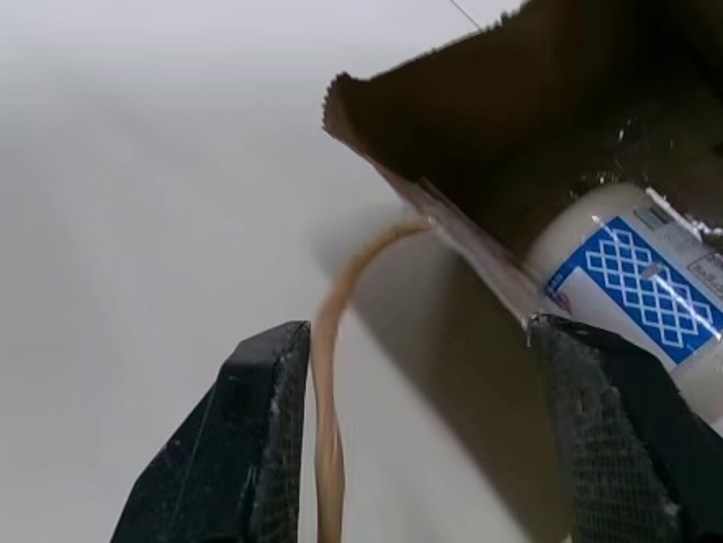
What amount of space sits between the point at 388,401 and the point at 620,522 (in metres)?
0.124

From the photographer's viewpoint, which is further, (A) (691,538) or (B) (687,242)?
(B) (687,242)

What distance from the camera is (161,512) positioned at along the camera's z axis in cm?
6.2

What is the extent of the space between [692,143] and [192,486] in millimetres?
224

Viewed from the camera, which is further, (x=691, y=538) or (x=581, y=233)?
(x=581, y=233)

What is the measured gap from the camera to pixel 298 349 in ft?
0.285

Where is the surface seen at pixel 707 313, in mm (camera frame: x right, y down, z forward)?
(88, 11, 163)

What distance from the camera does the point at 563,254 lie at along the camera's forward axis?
0.179 meters

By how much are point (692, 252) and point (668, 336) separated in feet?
0.086

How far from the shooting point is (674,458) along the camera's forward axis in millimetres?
63

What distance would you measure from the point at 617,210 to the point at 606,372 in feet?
0.380

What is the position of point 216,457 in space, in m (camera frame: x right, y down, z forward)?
(-0.015, 0.019, 0.067)

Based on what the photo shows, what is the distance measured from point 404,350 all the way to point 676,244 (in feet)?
0.275

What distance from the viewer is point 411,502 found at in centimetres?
16.9

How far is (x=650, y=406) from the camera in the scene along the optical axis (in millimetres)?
70

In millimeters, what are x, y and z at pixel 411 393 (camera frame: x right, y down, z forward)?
(15, 37, 194)

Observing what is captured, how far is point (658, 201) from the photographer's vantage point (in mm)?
183

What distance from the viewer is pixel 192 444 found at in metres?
0.068

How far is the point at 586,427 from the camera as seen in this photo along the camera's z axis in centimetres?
7.8
